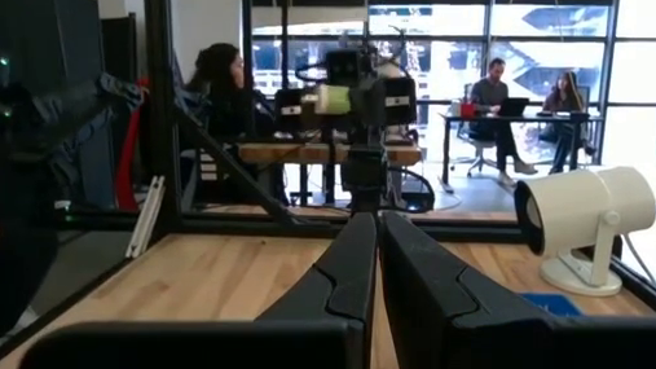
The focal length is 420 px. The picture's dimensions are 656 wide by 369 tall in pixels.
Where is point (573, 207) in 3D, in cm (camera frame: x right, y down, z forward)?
(32.0, 3.0, 53.4)

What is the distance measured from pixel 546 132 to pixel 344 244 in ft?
13.653

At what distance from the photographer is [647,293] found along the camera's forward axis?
0.531 m

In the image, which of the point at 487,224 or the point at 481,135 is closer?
the point at 487,224

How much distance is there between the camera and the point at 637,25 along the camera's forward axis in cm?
374.8

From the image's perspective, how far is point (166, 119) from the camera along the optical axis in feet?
2.422

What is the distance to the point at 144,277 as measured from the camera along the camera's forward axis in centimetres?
61.2

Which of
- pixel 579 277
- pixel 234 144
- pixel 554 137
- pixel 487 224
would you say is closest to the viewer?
pixel 579 277

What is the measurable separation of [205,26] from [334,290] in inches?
155.19

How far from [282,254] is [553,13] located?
4.289m

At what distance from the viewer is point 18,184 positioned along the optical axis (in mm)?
726

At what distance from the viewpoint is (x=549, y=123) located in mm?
3657

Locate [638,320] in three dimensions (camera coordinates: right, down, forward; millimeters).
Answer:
(27, 12, 35)

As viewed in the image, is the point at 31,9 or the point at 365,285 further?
the point at 31,9

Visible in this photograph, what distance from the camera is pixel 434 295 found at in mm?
65

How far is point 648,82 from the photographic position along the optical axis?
3816mm

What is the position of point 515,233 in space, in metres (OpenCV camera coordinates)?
(0.328, 0.086, 0.727)

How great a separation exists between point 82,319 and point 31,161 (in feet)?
1.210

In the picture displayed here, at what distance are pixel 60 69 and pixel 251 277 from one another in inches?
121.19

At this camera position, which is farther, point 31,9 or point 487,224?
point 31,9

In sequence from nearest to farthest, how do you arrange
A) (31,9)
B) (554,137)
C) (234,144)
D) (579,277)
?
1. (579,277)
2. (234,144)
3. (31,9)
4. (554,137)

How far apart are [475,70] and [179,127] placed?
3.912 meters

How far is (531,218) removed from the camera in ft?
1.909
